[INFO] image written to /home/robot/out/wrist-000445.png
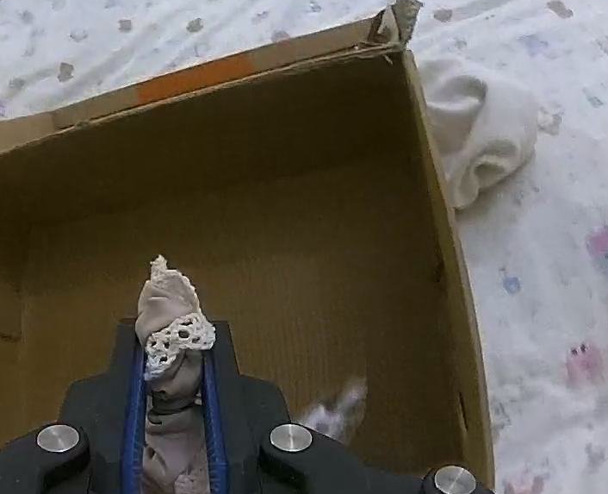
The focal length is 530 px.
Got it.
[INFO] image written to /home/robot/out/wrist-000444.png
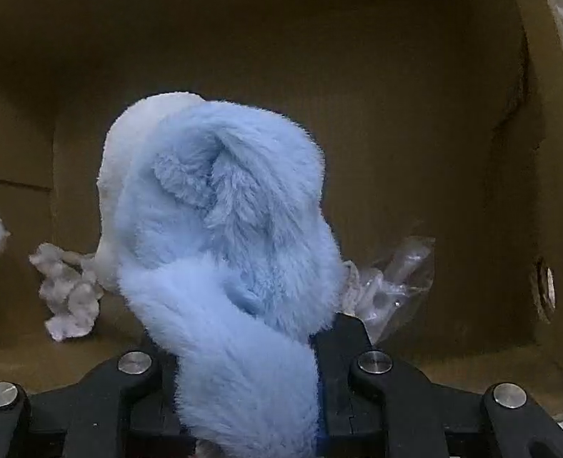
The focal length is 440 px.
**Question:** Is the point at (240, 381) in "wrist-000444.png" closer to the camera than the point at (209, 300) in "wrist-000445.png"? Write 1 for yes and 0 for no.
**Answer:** 1

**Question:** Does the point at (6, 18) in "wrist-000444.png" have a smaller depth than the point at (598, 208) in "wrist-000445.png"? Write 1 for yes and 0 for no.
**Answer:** 1

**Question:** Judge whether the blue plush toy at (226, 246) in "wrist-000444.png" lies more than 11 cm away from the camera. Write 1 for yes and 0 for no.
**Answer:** 0

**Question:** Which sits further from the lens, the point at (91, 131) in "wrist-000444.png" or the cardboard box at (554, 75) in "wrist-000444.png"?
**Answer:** the point at (91, 131) in "wrist-000444.png"

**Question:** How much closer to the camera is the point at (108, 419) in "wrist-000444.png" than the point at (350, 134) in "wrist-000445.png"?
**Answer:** 21.2 cm

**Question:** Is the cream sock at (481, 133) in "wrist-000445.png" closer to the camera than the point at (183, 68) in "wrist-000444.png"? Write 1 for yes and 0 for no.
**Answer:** 0

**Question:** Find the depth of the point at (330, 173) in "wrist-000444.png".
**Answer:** about 21.1 cm

